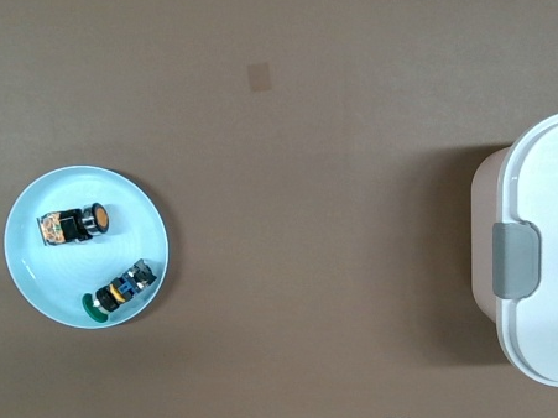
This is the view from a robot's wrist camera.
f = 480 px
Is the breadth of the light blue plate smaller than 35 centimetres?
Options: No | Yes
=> Yes
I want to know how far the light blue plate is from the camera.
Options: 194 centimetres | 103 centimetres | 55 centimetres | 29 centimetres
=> 55 centimetres
